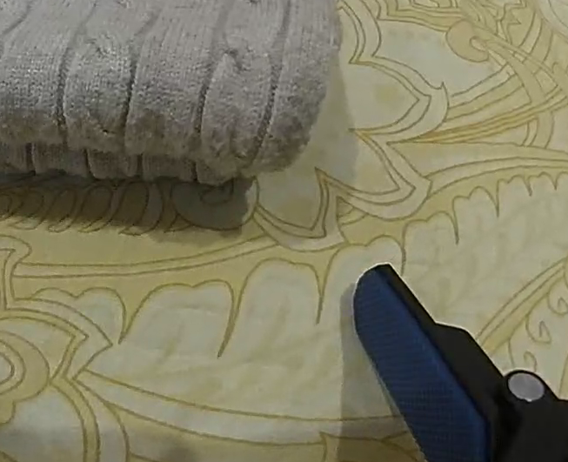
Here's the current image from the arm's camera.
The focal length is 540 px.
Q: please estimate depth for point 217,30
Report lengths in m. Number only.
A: 0.094
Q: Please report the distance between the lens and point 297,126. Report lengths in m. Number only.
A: 0.096
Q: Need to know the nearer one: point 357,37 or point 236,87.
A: point 236,87
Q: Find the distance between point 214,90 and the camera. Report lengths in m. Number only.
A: 0.090
